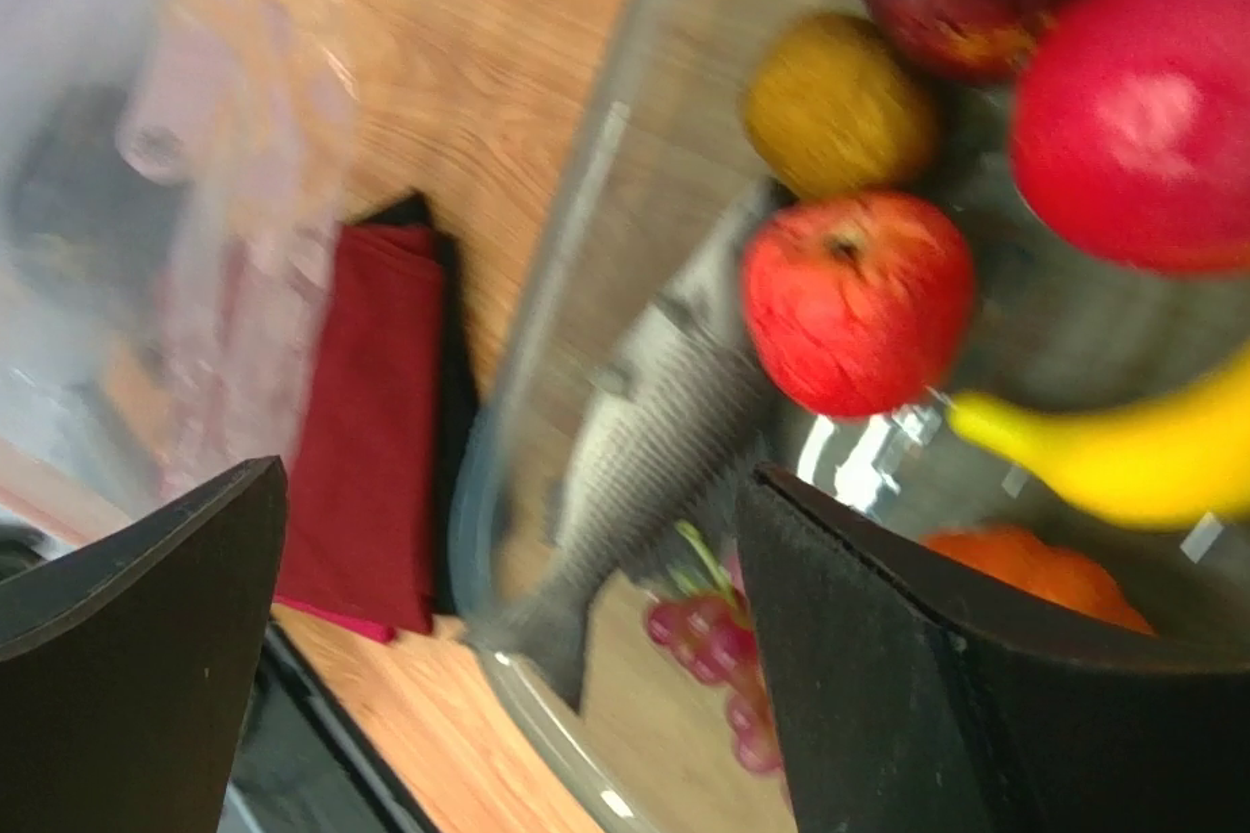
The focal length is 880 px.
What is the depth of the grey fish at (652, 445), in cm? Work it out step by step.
Actual size ≈ 5.4 cm
Opposite edges: (589, 404), (710, 482)
Apparent size = √((710 - 589)² + (482 - 404)²) = 144 px
Distance from the camera = focal length × actual size / apparent size = 880 × 5.4 / 144 = 33.0 cm
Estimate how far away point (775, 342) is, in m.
0.269
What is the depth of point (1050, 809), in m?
0.062
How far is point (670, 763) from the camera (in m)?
0.334
